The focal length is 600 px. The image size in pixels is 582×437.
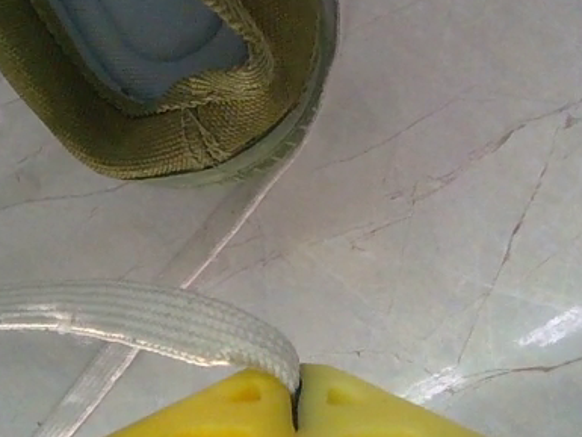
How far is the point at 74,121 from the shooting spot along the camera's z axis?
125 millimetres

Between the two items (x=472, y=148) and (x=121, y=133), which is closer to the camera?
(x=121, y=133)

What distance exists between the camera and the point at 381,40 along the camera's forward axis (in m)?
0.163

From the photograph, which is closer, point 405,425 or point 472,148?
point 405,425

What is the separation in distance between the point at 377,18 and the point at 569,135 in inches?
2.45

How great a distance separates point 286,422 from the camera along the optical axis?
0.075 meters

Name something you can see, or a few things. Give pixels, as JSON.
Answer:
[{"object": "held lace", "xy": [95, 310]}]

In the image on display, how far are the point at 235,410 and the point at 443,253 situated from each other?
0.357ft

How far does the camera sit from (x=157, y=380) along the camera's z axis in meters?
0.187

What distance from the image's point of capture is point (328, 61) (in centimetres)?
16.4

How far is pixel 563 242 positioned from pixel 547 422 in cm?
5.4

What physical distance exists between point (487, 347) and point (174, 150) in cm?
11.2

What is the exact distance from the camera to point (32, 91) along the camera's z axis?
0.416 ft

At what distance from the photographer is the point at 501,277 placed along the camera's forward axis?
17.2cm

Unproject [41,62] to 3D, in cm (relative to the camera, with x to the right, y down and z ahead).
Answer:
(-5.4, -3.4, 12.5)

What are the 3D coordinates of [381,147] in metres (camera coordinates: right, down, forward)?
(0.026, -0.020, 0.168)

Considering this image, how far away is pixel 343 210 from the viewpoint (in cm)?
17.3

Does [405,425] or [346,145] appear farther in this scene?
[346,145]
